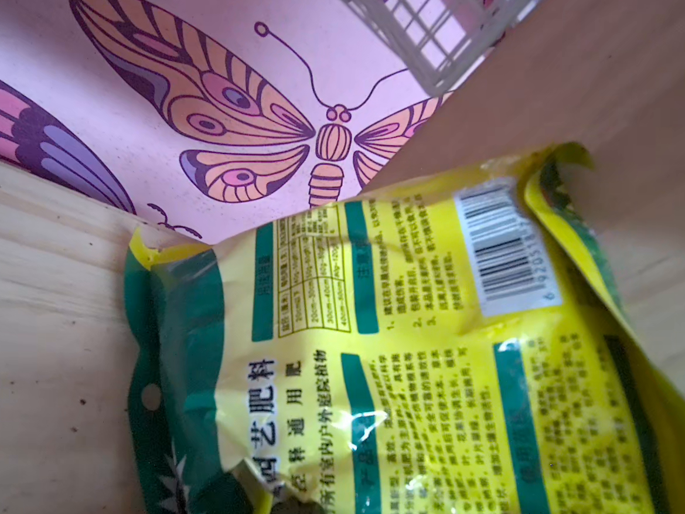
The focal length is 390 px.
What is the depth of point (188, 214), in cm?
35.5
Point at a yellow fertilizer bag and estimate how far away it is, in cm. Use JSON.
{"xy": [394, 361], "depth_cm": 10.0}
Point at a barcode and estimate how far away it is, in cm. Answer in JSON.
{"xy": [515, 278], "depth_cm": 9.8}
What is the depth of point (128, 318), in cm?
13.2
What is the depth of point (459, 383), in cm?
9.5
